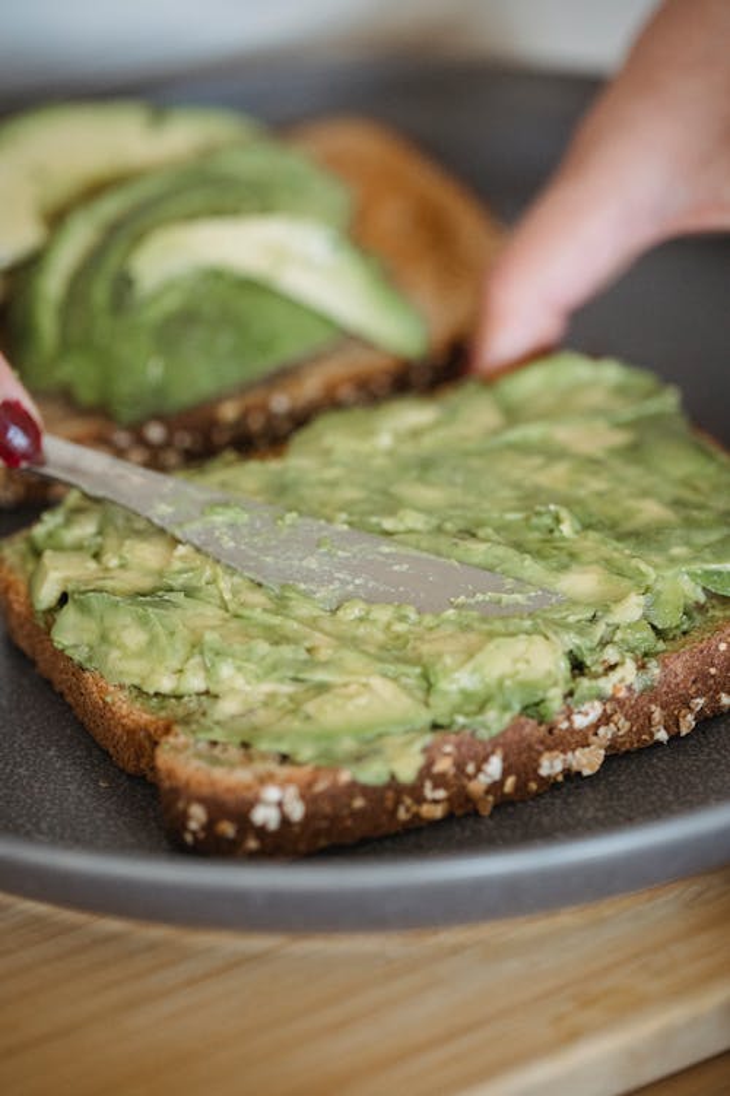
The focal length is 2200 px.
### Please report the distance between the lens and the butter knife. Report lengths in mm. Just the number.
391

